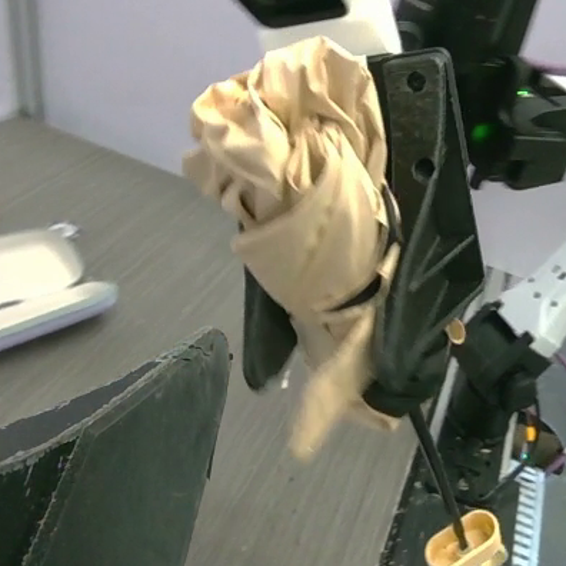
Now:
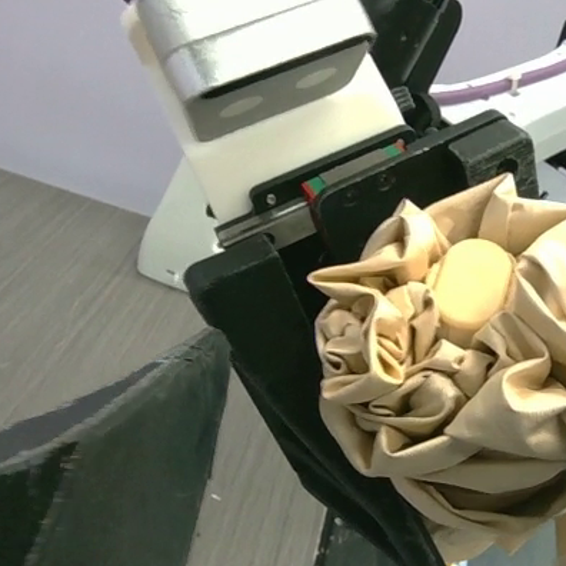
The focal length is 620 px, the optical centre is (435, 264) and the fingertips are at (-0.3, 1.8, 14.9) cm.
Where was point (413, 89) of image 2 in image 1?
[503, 52]
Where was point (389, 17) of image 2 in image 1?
[463, 0]
